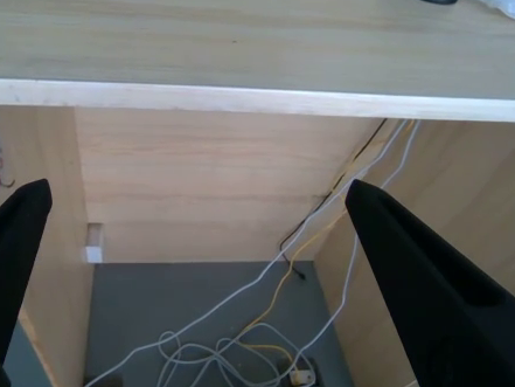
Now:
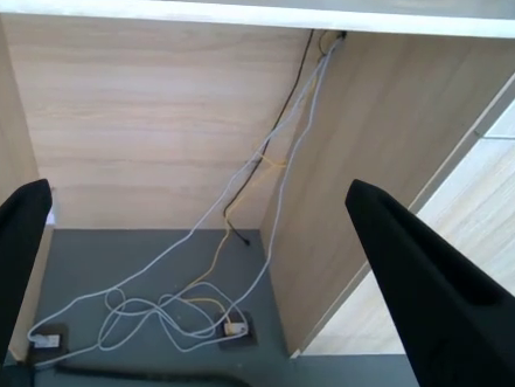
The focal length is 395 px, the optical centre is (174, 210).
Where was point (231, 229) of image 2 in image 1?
[287, 263]
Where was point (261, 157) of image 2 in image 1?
[330, 191]
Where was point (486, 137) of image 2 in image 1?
out of view
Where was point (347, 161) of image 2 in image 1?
[458, 212]
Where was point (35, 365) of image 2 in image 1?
out of view
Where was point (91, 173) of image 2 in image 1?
[144, 210]
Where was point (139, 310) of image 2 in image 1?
[197, 358]
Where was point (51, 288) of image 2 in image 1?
[99, 334]
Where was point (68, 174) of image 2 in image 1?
[117, 210]
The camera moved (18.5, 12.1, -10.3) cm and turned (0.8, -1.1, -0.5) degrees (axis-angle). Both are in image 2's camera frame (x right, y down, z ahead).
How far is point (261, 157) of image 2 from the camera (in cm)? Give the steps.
In image 1: (330, 191)
Lens distortion: small
With the camera's turn undone = (330, 191) rotated by (-0.8, 1.1, 0.5) degrees = (339, 198)
Shift in x = 339 - 261 = 78 px
Pixels from centre = 339 - 174 = 165 px
Depth = (focal length · move right - pixels from centre · move ahead) / shift = (395 · 18.5 - 165 · (-10.3)) / 78 = (7307.5 - (-1699.5)) / 78 = 9007 / 78 = 115.5 cm
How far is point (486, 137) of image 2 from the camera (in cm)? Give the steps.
In image 1: out of view, so can't triangulate
Depth by eye ≈ 51.7 cm
